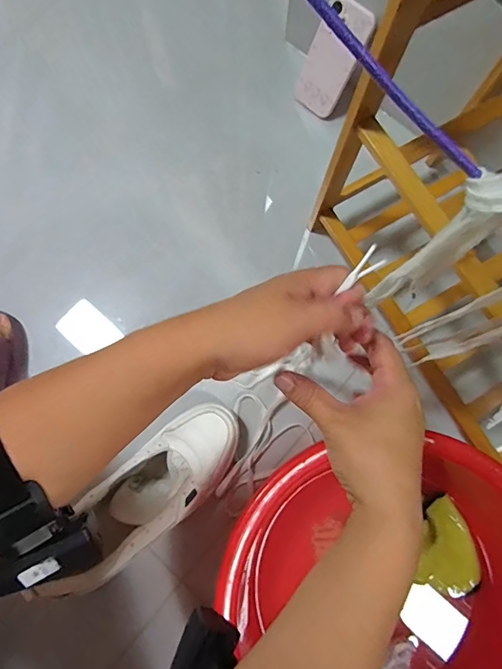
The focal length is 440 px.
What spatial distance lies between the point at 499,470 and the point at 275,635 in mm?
346

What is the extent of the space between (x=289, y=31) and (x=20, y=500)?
0.810m

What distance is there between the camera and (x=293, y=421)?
61.3 cm

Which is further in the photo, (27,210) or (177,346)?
(27,210)

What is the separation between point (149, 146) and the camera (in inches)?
27.12

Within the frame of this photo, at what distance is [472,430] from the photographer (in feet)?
1.831

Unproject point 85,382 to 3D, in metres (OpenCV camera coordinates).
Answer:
(-0.096, 0.028, 0.253)

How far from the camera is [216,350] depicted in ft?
0.829

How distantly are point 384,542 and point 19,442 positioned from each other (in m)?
0.211

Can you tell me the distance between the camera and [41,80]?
0.720 m

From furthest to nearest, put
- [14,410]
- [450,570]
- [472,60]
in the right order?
1. [472,60]
2. [450,570]
3. [14,410]

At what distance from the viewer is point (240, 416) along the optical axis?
0.612 meters

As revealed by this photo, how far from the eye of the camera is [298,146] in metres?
0.712

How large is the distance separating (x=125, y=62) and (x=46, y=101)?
14.6 cm

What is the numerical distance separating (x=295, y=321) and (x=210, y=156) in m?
0.546

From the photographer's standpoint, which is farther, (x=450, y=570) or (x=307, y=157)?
(x=307, y=157)

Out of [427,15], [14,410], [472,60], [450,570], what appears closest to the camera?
[14,410]

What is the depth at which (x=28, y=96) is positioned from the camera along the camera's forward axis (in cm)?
72.7

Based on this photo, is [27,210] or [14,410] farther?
[27,210]

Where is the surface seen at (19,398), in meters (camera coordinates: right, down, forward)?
(-0.133, 0.037, 0.250)

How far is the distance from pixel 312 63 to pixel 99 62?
0.345 metres

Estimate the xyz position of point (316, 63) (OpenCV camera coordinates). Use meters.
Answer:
(0.101, -0.419, 0.674)

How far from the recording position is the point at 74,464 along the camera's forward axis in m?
0.255
